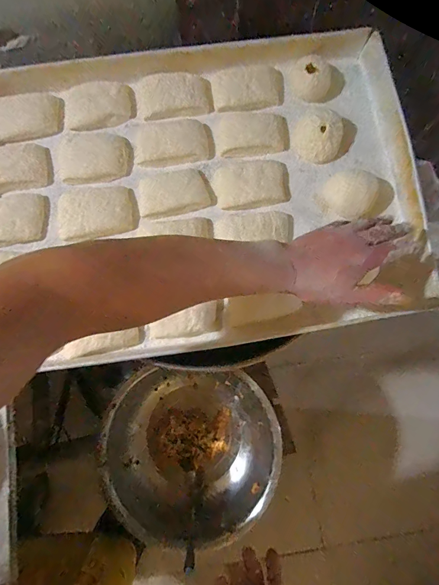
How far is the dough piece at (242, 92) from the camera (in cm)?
51.1
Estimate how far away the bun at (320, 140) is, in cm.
48.8
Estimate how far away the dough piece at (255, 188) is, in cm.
48.3
